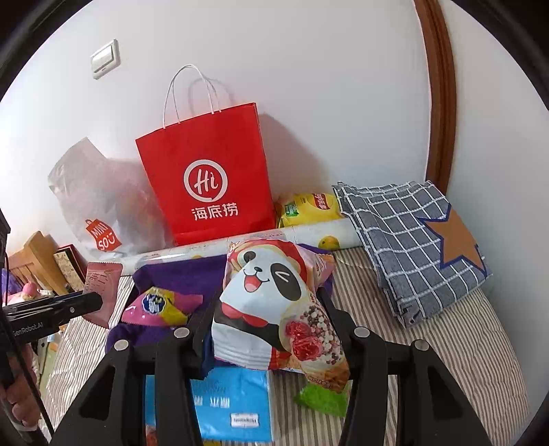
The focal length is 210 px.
Question: Which has the lower depth value, point <213, 78> or point <257, 249>?
Answer: point <257, 249>

Question: How far is point <200, 275> to point <213, 78> in mm?
Answer: about 401 mm

Question: I'm trying to figure out if point <198, 172> or point <299, 206> is closer to the camera. Which?
Answer: point <198, 172>

Question: How much more depth does point <429, 211> have than point <435, 245> in mm?
Answer: about 49 mm

